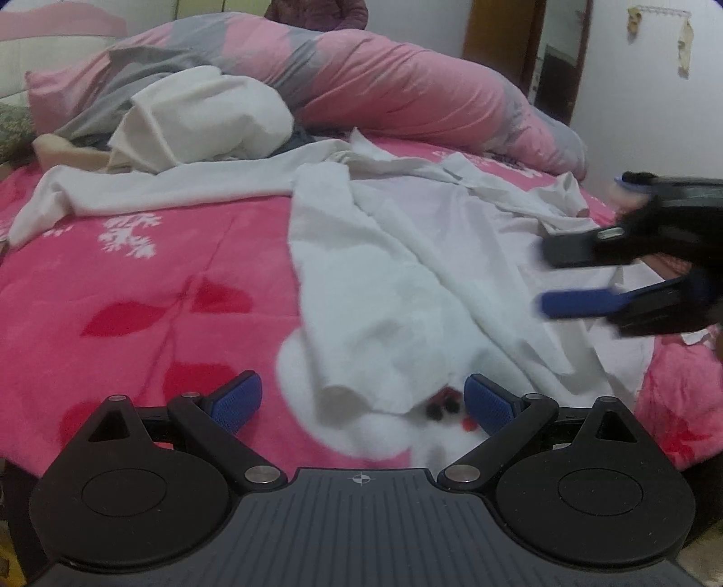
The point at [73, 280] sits 8 in from the camera.
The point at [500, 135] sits 33 in from the camera.
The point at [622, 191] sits 19 in from the camera.
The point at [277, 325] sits 8 in from the camera.
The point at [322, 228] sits 12 in from the camera.
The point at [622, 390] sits 7 in from the camera.
